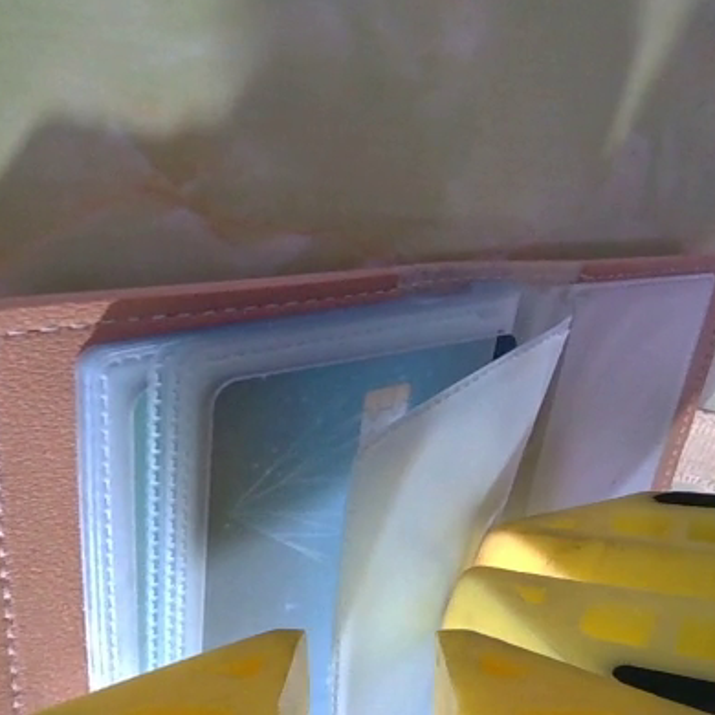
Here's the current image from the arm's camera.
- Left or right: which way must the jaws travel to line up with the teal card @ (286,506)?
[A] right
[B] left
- [B]
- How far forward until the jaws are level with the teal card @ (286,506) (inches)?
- 0.3 in
